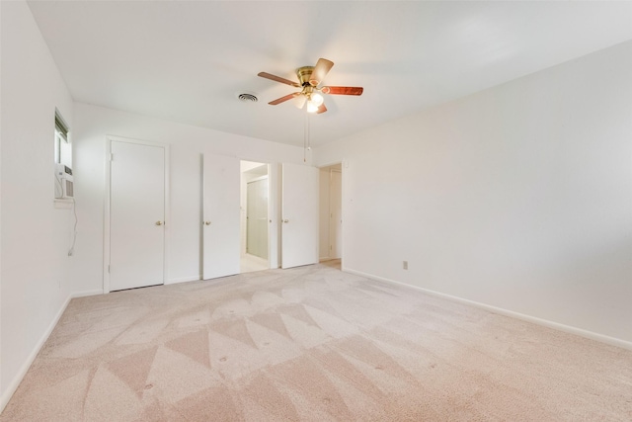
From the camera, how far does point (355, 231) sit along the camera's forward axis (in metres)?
4.32

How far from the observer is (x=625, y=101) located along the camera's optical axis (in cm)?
200

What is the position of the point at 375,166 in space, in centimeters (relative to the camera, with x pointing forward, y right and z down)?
(397, 98, -73)

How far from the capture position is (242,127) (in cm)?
404

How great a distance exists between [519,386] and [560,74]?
2.71 meters

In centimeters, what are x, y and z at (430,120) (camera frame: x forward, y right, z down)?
(325, 153, -122)

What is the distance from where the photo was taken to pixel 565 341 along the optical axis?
6.82 ft

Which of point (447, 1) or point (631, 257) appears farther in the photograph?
point (631, 257)

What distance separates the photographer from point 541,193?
2.38 meters

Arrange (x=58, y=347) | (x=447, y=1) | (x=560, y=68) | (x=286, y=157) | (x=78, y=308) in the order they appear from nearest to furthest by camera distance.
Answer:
(x=447, y=1) → (x=58, y=347) → (x=560, y=68) → (x=78, y=308) → (x=286, y=157)

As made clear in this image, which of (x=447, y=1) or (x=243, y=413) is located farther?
(x=447, y=1)

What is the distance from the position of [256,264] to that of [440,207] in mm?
3729

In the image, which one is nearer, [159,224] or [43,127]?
[43,127]

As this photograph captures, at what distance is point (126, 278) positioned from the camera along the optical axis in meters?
3.39

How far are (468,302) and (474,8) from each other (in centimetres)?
284

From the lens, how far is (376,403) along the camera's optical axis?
138 centimetres

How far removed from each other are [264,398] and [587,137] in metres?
3.32

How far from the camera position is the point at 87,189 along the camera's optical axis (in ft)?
10.4

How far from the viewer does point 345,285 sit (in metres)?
3.64

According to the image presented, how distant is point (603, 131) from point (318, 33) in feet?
8.42

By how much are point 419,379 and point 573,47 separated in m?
2.96

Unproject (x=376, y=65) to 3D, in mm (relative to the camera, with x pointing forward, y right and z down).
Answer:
(2299, 577, -1380)

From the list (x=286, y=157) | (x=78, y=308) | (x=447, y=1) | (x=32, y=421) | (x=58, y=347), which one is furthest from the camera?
(x=286, y=157)
